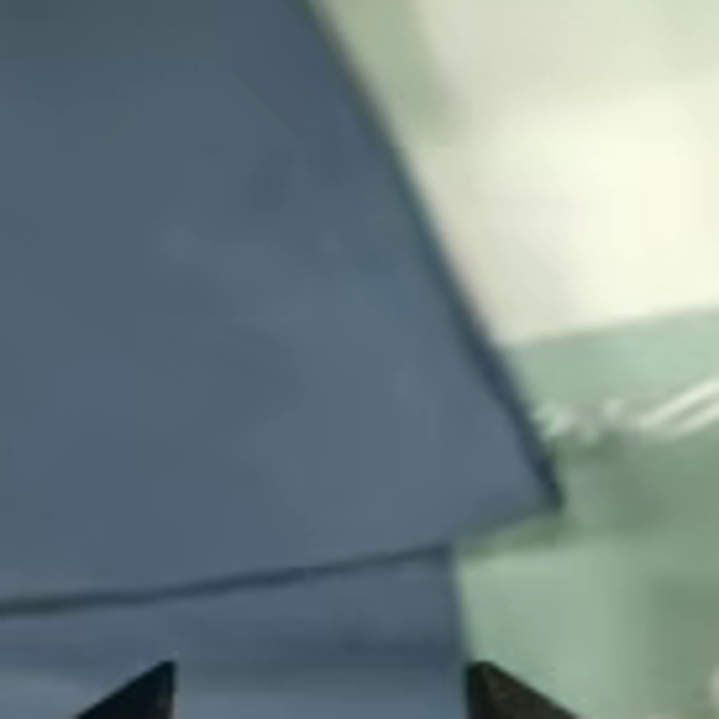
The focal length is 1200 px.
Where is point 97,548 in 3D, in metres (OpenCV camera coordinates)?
(-0.070, 0.050, 0.315)

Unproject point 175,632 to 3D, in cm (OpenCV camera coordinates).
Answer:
(-4.9, 7.3, 31.5)

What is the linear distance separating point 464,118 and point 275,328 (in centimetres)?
6.4

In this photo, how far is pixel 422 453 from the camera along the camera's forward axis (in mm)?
265

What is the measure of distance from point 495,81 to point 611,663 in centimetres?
12.8

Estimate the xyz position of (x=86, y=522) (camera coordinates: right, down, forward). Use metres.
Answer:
(-0.072, 0.043, 0.313)

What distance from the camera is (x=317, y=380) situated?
0.884ft

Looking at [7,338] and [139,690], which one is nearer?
[139,690]

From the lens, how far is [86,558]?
0.318 metres

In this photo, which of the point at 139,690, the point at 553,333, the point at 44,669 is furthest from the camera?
the point at 44,669

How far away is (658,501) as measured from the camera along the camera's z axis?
0.247 m

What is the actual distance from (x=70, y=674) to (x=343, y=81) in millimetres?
190

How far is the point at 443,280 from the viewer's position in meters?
0.249

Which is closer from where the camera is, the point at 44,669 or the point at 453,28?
the point at 453,28

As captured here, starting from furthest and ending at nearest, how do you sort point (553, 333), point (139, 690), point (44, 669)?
1. point (44, 669)
2. point (553, 333)
3. point (139, 690)

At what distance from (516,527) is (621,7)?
0.108 metres

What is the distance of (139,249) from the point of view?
10.84 inches

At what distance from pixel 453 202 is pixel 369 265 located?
0.91 inches

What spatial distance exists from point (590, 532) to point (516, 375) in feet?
0.125

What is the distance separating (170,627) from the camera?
0.315 meters

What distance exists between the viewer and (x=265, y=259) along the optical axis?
0.866 ft

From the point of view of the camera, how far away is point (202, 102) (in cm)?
25.6
